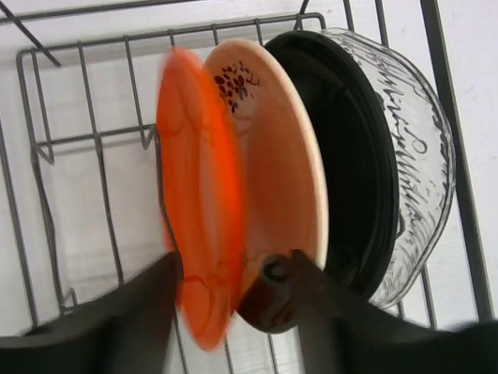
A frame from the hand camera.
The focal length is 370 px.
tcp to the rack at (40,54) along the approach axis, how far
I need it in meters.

0.175 m.

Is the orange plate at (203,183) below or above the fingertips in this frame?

Above.

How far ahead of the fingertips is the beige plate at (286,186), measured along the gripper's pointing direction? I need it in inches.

0.9 in.

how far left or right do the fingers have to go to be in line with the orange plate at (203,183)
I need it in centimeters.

1.5 cm to the left.

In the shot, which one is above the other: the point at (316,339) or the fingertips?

The fingertips.

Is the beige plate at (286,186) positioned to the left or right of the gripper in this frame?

Right.

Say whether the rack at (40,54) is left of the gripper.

Yes.

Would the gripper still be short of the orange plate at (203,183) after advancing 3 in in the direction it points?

No.

